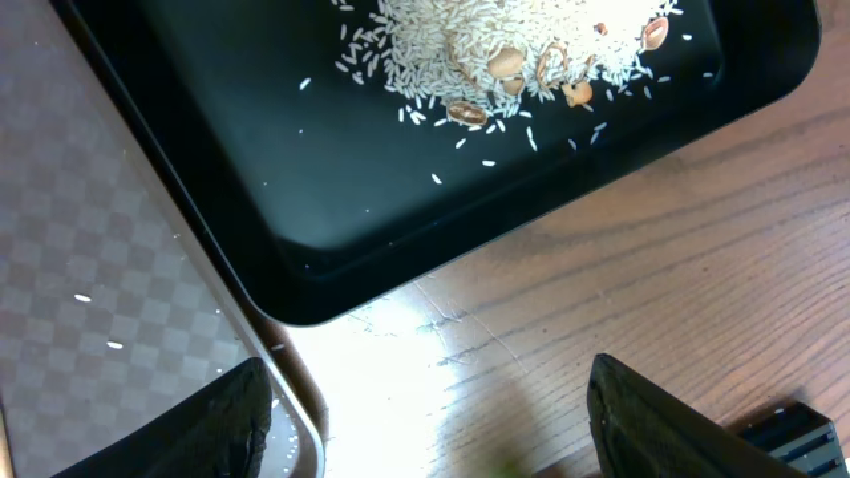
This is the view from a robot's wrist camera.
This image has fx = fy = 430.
Q: Is the gap between the fingertips and the black tray at x=296, y=167 smaller than 20 centimetres?
A: Yes.
